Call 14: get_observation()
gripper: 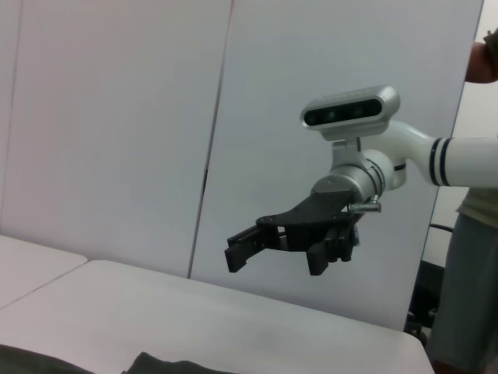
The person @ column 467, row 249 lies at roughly 93.3 cm from the camera.
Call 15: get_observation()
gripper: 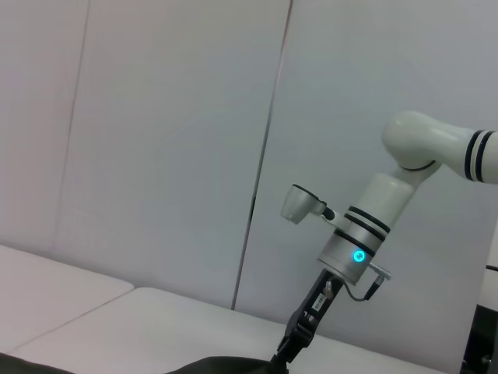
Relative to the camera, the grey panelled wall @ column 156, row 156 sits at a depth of 86.6 cm.
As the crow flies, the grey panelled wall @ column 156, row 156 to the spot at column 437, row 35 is 50.7 cm.
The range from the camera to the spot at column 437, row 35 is 74.3 cm.
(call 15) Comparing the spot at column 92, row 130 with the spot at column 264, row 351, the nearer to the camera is the spot at column 264, row 351.
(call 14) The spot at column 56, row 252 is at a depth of 87.1 cm.
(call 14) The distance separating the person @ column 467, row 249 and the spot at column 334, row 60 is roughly 46.5 cm.
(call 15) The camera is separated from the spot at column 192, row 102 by 84.2 cm.
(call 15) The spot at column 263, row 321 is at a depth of 81.6 cm.
